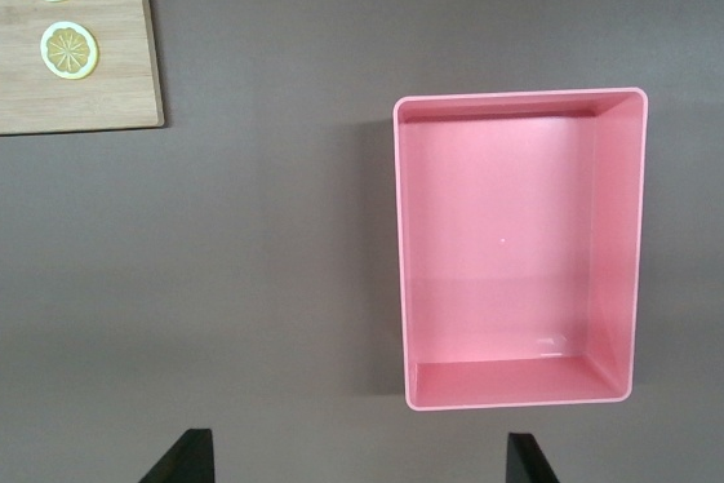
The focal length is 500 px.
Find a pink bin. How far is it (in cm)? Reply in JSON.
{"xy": [519, 184], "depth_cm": 58.1}
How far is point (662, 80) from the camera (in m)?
0.558
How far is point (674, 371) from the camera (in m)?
0.628
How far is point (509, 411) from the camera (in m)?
0.640
